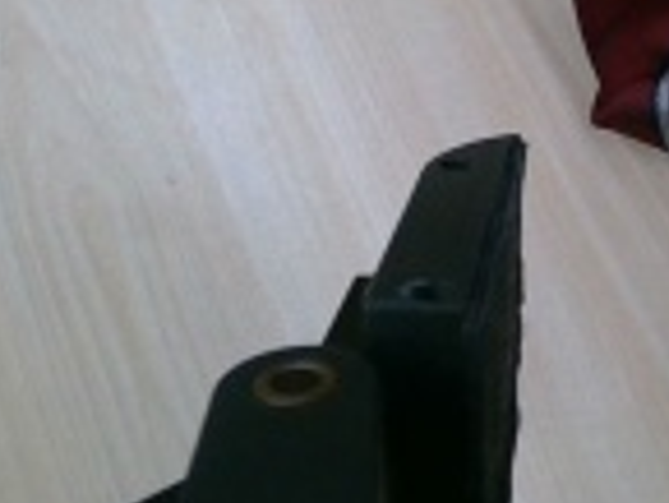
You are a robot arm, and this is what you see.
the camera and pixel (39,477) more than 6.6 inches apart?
Yep
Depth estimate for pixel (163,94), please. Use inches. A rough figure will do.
11
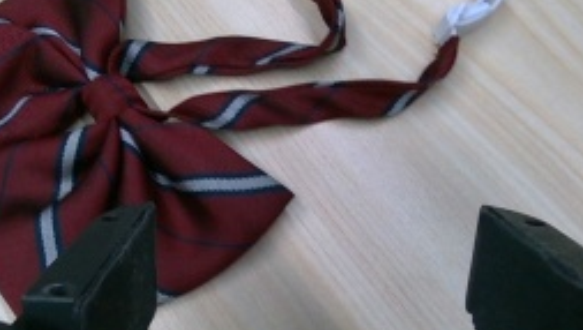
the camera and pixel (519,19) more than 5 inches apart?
Yep
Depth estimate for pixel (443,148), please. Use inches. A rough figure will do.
7
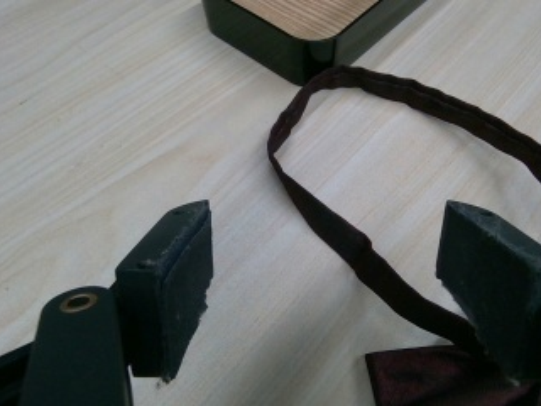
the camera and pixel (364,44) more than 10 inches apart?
Nope
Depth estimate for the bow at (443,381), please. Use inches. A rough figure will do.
5
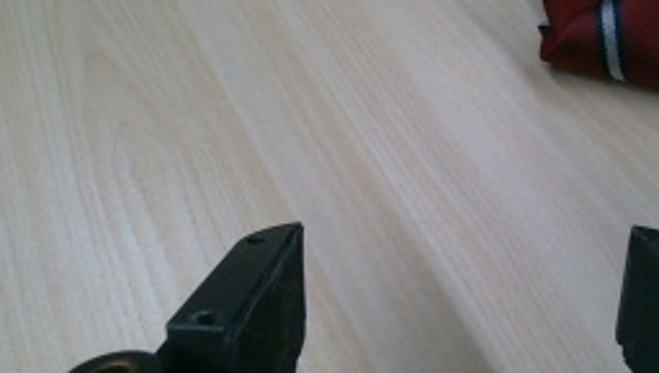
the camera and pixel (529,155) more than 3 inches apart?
Yep
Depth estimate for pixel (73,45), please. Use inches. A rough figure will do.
9
